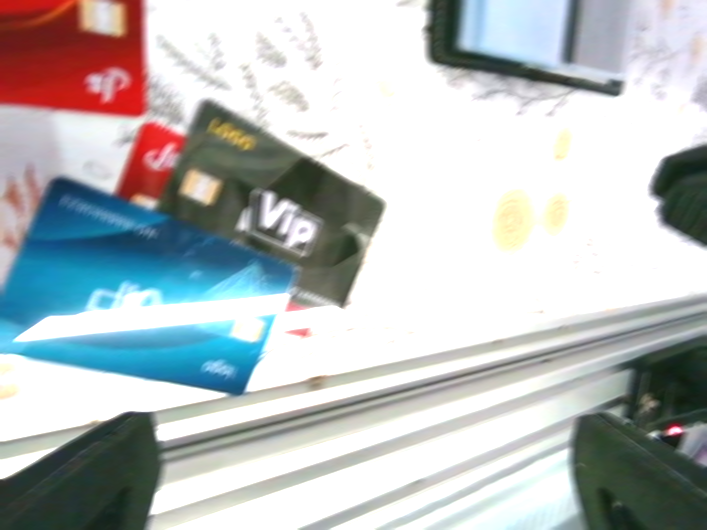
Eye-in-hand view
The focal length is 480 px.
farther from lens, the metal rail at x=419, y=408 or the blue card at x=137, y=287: The metal rail.
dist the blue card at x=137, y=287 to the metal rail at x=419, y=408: 15.2 cm.
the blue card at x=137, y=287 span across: 5.3 cm.
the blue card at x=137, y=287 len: 8.5 cm.
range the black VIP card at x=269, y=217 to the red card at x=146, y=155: 4.6 cm.
